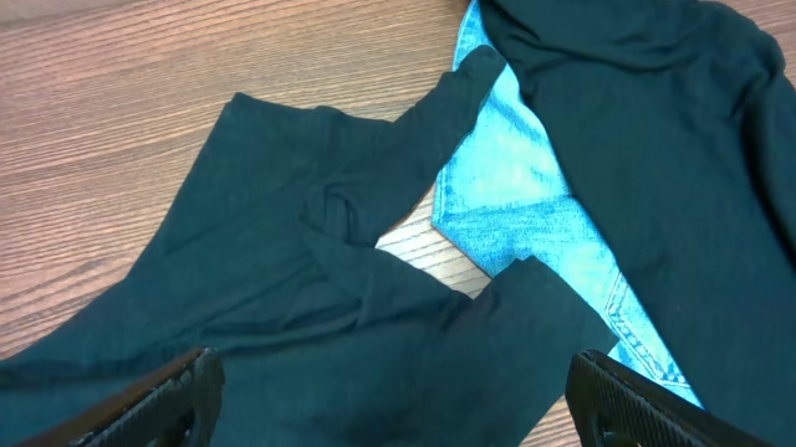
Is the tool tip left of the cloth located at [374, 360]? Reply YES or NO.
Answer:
NO.
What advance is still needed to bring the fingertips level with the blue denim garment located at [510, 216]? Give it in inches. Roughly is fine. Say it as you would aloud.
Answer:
Nine inches.
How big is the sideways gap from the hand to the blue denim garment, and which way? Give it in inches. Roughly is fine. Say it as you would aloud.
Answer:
Right: four inches.
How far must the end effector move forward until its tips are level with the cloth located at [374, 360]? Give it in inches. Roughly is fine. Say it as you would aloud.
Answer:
Seven inches.
